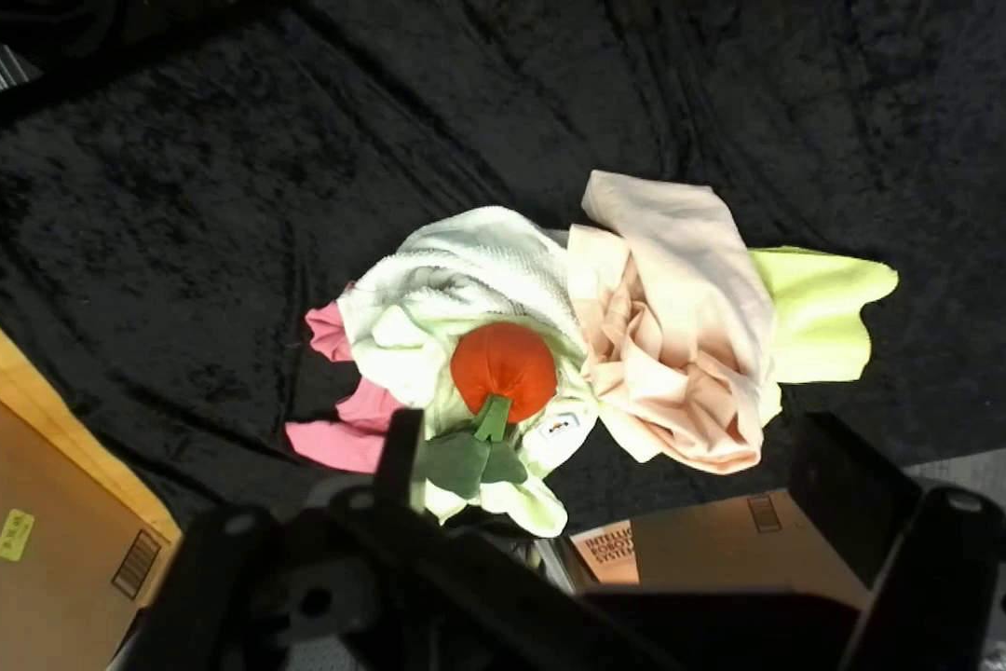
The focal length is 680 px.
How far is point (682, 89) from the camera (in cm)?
49.5
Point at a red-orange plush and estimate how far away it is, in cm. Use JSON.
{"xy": [501, 364], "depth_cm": 51.5}
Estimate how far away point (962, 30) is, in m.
0.459
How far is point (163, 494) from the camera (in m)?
0.822
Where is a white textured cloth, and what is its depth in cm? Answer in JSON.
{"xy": [472, 273], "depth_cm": 52.1}
